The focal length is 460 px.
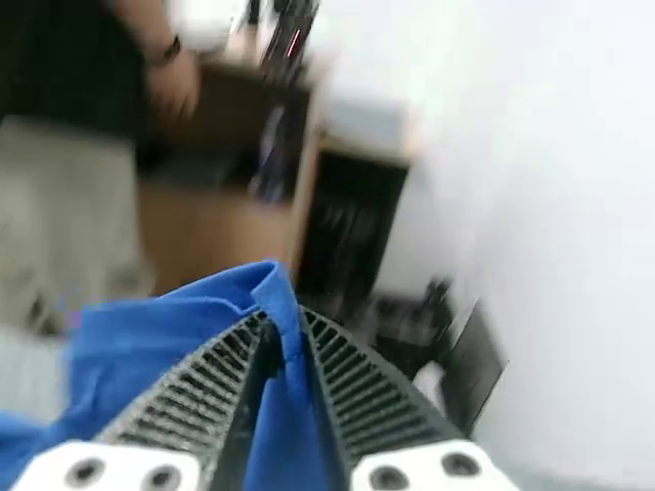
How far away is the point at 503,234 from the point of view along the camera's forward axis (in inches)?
42.58

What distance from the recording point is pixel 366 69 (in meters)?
1.260

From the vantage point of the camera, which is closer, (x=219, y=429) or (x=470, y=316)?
(x=219, y=429)

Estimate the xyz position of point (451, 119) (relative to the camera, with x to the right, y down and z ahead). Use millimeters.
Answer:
(371, -344, 1327)

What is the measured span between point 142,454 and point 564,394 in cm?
84.1

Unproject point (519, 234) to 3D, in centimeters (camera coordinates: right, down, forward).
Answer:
(42.6, -1.1, 100.4)

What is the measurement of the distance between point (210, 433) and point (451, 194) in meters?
1.296

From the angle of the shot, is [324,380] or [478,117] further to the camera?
[478,117]

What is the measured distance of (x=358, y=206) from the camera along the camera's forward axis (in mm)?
1228

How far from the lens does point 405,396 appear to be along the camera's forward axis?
93 millimetres

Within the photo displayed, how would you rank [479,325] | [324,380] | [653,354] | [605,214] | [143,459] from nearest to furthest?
[143,459] → [324,380] → [653,354] → [605,214] → [479,325]

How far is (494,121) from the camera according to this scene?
119.7cm

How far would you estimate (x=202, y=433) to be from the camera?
8.5 centimetres

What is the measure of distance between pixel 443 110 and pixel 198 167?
0.759 metres

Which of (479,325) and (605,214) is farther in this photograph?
(479,325)

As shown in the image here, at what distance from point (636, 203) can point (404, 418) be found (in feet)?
2.423

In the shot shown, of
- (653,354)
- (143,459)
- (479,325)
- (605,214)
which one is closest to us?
(143,459)

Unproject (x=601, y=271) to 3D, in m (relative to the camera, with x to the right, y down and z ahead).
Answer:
(0.436, 0.050, 0.727)

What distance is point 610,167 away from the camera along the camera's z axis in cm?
74.4

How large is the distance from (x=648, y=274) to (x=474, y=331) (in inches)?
19.93

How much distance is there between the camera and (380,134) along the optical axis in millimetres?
1197

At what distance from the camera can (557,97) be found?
36.70 inches

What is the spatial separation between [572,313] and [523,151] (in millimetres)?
411
